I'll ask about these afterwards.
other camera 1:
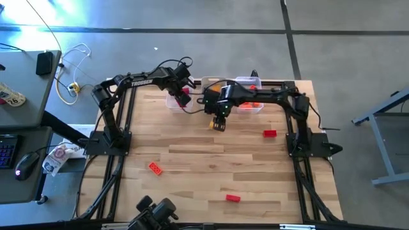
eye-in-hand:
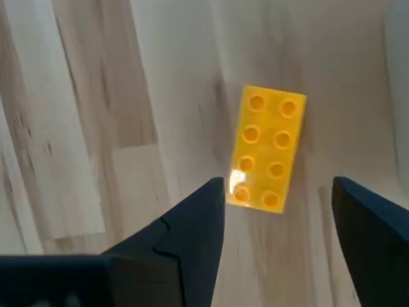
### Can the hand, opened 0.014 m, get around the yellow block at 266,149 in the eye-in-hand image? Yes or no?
no

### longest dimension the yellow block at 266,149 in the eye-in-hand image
0.06 m

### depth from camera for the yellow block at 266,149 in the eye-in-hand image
0.16 m

